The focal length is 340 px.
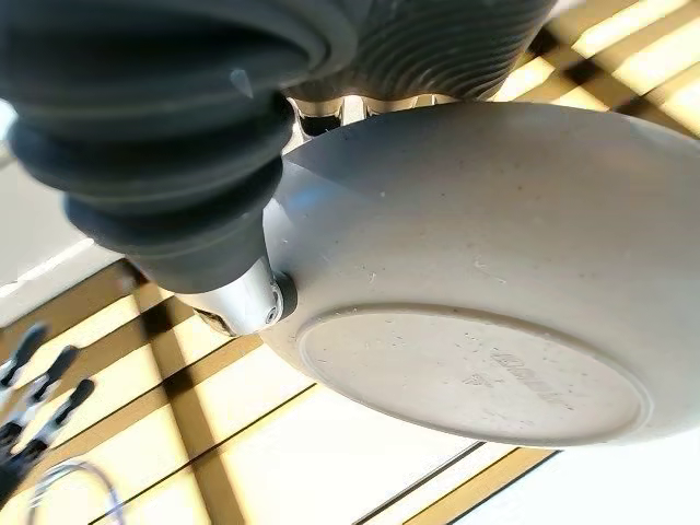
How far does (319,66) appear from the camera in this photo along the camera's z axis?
0.209 ft

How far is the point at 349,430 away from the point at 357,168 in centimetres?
68.4

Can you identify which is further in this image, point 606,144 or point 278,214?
point 278,214

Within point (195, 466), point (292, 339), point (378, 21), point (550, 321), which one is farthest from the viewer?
point (195, 466)

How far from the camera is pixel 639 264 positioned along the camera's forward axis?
3.10 inches

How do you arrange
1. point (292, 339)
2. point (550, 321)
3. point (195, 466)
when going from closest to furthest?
point (550, 321) → point (292, 339) → point (195, 466)

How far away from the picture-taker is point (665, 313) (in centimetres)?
8.1

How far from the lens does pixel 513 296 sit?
0.091 meters

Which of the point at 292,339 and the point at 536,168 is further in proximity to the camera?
the point at 292,339

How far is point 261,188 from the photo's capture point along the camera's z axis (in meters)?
0.068

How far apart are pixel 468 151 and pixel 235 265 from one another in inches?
2.44

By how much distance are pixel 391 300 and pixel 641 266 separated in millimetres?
59

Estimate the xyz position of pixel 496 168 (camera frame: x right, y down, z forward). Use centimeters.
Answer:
(3.8, -2.6, 8.2)

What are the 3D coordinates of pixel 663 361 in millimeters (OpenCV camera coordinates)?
(85, 22, 89)

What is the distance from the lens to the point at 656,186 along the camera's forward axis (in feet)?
0.246

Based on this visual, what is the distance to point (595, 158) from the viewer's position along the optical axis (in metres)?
0.077

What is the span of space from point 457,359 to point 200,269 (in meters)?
0.093

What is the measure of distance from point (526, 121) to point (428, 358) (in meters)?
0.083

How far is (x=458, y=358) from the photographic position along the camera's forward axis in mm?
122

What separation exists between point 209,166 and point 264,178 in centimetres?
1.5

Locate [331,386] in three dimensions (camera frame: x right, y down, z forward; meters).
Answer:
(-0.001, 0.062, 0.196)

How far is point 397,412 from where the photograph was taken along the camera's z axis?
7.97 inches

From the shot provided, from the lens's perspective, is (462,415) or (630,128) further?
(462,415)
